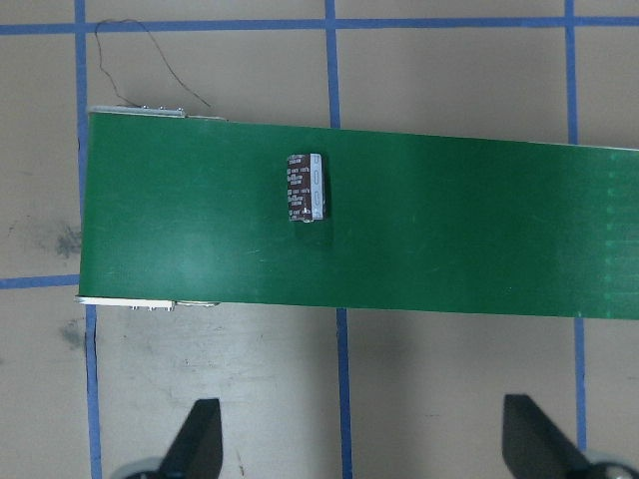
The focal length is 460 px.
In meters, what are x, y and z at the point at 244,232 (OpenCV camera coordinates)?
(-0.066, -0.006, 0.384)

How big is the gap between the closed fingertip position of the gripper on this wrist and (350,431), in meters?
0.32

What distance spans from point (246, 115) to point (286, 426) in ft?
1.01

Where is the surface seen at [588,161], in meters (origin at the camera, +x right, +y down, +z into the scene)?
(0.233, -0.068, 0.405)

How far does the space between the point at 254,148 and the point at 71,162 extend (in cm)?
19.2

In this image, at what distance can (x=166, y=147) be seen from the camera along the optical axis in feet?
1.25

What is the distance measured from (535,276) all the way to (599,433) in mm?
206

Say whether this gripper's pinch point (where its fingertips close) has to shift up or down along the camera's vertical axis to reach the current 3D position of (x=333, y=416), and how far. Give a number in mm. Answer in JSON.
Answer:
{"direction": "down", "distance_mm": 117}

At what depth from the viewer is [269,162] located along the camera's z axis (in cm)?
38.7

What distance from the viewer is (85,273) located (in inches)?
14.65

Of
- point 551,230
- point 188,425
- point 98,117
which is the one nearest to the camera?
point 188,425

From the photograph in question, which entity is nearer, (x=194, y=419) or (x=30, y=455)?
(x=194, y=419)

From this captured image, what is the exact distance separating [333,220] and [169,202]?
0.14 metres

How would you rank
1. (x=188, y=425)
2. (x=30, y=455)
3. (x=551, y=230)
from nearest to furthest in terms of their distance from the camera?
(x=188, y=425)
(x=551, y=230)
(x=30, y=455)

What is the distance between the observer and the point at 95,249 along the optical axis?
37.4 centimetres

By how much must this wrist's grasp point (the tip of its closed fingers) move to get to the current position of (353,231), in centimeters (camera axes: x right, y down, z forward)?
(1.4, -6.5, 23.0)

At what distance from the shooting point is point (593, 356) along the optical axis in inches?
18.52

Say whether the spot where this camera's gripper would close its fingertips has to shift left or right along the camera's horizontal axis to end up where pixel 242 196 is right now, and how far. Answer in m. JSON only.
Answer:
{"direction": "left", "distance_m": 0.080}

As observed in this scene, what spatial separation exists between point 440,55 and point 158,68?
279 millimetres

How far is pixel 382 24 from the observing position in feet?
1.51

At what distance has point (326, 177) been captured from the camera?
39.0 centimetres

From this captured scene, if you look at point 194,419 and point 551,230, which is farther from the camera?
point 551,230

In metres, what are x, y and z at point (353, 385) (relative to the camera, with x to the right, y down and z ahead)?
(0.030, 0.145, 0.456)

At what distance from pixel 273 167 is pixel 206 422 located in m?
0.28

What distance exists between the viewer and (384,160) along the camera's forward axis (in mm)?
394

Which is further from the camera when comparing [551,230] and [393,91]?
[393,91]

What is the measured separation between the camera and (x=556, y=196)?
15.89 inches
